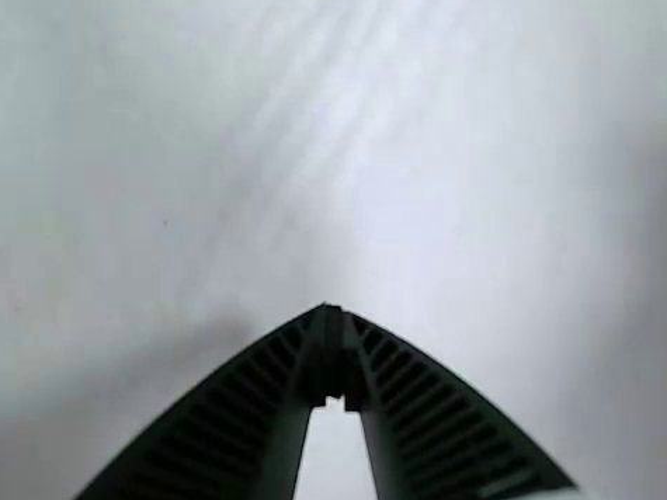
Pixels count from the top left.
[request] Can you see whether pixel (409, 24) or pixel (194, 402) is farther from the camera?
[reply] It's pixel (409, 24).
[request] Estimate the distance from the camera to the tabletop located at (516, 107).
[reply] About 14.8 cm from the camera.
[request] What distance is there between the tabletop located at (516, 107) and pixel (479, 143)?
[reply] My estimate is 1.3 cm.
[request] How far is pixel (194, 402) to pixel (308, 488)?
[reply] Roughly 5.3 cm in a straight line.
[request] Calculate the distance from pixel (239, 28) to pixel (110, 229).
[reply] Roughly 5.6 cm.
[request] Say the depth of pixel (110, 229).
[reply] About 15.0 cm.
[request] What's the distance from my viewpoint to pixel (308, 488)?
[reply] Estimated at 14.5 cm.
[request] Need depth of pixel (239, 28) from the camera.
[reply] Depth: 15.1 cm.
